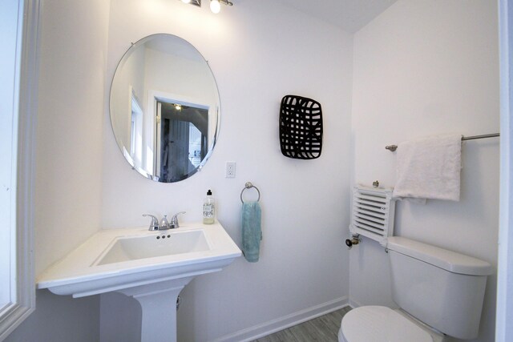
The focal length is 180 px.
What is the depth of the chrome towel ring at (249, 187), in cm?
129.2
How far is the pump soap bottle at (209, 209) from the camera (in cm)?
114.6
